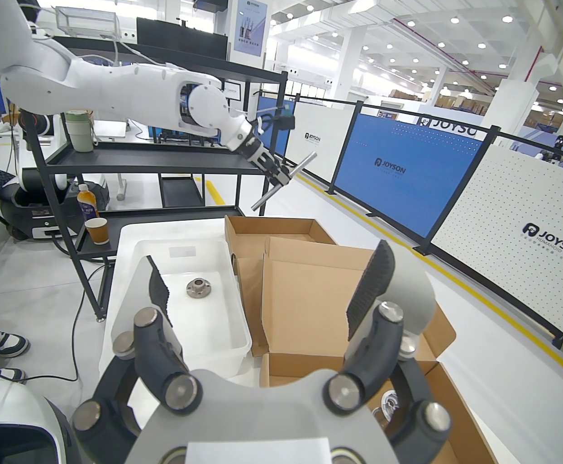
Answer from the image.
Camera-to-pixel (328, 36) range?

459.2 centimetres

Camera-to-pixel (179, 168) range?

81.9 centimetres

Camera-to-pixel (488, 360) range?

111.1 centimetres

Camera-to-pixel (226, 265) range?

46.4 centimetres

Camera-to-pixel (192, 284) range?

46.4 centimetres

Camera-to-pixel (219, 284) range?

49.5 centimetres

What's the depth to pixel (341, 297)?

42.5 centimetres

